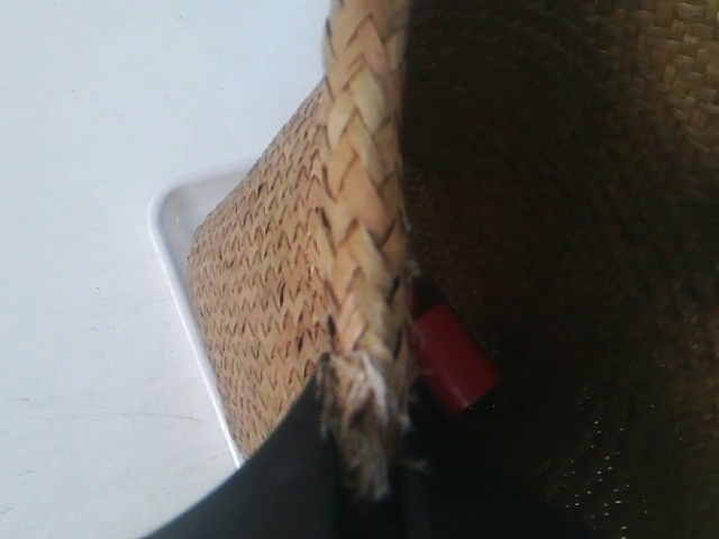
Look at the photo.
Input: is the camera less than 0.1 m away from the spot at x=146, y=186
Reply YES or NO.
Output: NO
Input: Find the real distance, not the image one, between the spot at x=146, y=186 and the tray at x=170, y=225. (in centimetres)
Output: I'd say 3.6 cm.
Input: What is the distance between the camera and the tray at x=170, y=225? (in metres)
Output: I'd say 0.343 m.
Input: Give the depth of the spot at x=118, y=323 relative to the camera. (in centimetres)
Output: 32.3 cm from the camera.
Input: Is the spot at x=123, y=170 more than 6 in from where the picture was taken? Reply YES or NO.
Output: YES
